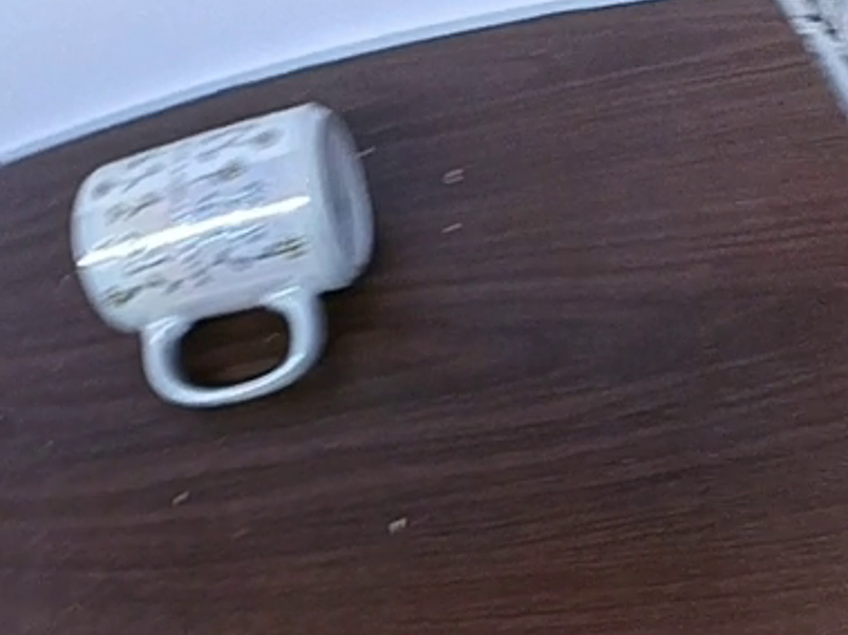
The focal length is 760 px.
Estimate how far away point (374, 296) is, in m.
0.365
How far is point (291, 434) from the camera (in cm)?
33.5
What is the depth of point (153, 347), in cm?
34.9
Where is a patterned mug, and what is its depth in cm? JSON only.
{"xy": [247, 215], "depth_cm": 30.7}
